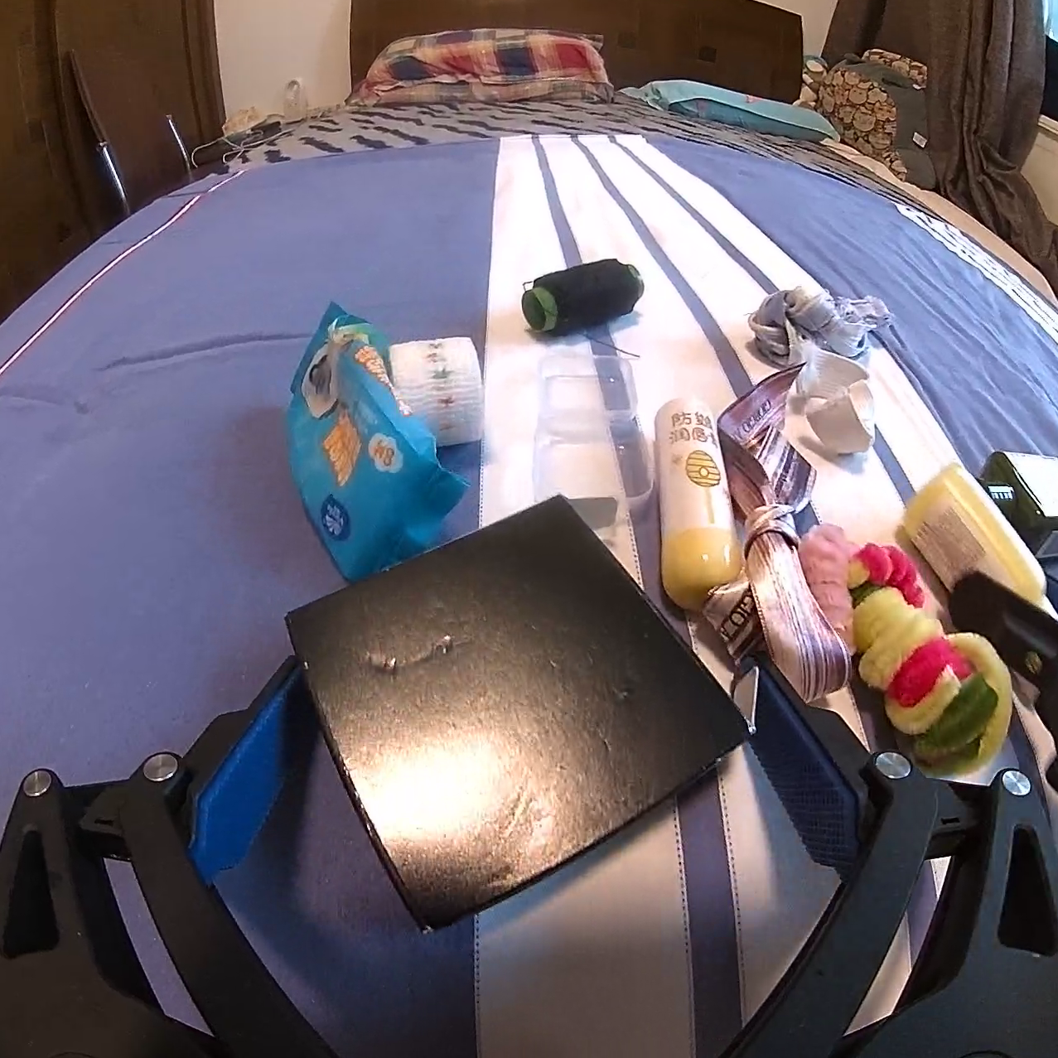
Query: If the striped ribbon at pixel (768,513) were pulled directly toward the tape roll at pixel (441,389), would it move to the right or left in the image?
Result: Left.
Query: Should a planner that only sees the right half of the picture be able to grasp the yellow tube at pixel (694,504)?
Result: Yes.
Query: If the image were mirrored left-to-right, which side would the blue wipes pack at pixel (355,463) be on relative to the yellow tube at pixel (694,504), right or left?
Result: Right.
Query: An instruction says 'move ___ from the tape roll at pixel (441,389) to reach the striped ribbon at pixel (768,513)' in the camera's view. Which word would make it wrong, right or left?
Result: Left.
